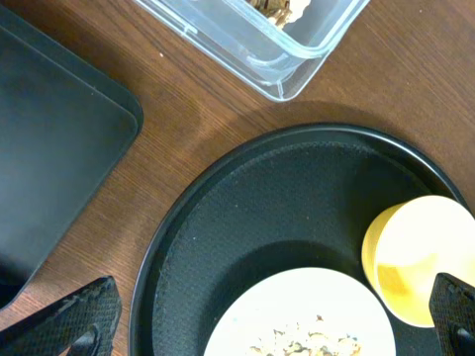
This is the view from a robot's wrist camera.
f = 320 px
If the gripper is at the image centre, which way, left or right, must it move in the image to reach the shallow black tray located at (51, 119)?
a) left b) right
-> a
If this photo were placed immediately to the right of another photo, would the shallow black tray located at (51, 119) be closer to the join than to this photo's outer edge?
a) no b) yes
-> b
